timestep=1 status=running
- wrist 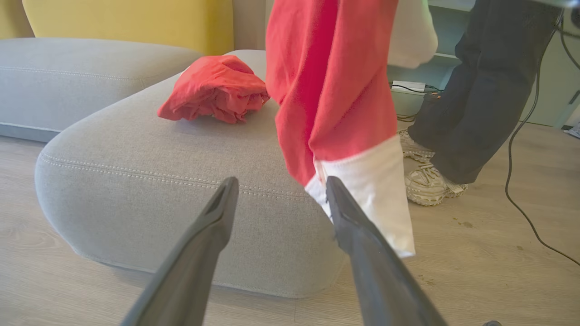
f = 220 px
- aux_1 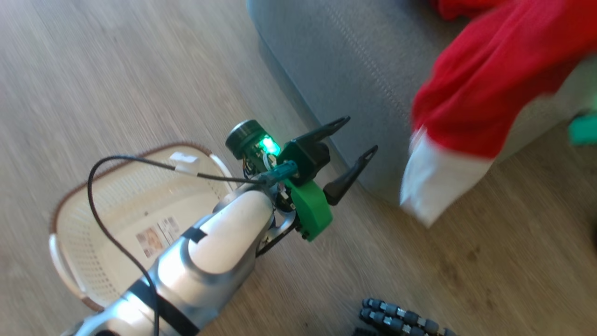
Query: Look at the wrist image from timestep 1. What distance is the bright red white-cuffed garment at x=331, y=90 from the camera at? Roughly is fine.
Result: 17 centimeters
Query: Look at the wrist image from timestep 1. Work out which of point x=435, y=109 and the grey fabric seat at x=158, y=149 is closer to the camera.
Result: The grey fabric seat at x=158, y=149
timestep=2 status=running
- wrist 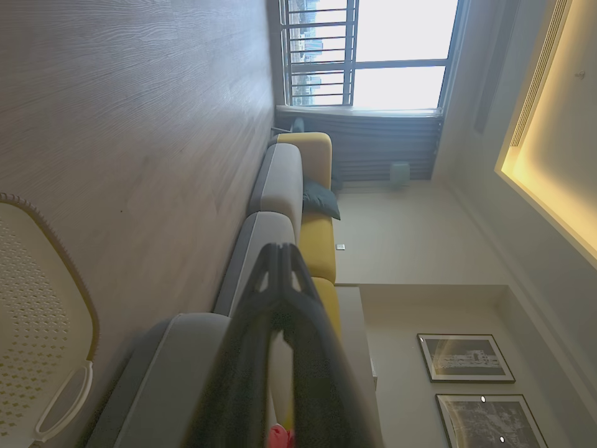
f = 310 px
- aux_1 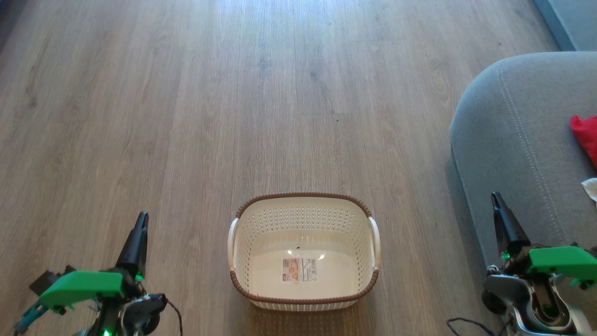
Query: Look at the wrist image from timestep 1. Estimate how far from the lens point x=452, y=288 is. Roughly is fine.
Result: 57 centimeters
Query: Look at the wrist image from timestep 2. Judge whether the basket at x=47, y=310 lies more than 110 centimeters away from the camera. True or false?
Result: False
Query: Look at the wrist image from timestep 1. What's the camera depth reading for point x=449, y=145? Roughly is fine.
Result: 78 centimeters
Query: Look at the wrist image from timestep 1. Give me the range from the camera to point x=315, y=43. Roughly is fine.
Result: 16 centimeters
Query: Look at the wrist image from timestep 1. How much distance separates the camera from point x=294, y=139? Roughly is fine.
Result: 21 centimeters
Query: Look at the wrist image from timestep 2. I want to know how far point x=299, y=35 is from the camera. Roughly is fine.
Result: 340 centimeters
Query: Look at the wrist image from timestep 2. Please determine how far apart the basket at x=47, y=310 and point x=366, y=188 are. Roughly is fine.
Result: 383 centimeters
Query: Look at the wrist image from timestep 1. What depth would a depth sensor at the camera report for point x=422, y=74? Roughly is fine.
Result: 153 centimeters
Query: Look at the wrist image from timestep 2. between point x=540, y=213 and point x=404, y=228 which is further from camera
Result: Point x=404, y=228
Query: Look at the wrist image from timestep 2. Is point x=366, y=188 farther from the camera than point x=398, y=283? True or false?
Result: True
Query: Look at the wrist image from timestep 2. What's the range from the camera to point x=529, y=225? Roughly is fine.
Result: 280 centimeters
